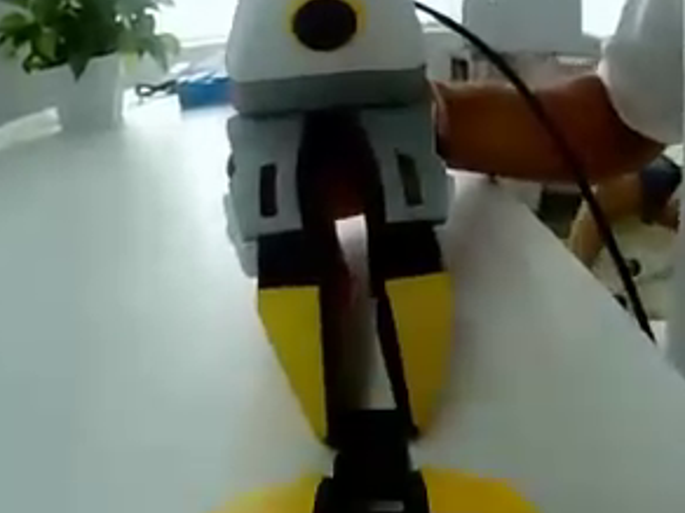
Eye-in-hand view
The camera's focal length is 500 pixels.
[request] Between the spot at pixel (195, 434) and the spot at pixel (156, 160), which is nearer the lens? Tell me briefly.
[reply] The spot at pixel (195, 434), by the look of it.
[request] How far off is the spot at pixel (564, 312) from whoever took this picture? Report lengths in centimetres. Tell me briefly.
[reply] 21.0 centimeters from the camera.
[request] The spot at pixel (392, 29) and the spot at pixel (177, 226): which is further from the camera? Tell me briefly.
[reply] the spot at pixel (177, 226)
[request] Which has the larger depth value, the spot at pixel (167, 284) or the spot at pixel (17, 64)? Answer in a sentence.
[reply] The spot at pixel (17, 64) lies farther out.
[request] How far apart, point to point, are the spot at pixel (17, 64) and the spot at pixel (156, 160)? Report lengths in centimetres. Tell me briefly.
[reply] Roughly 212.8 centimeters.
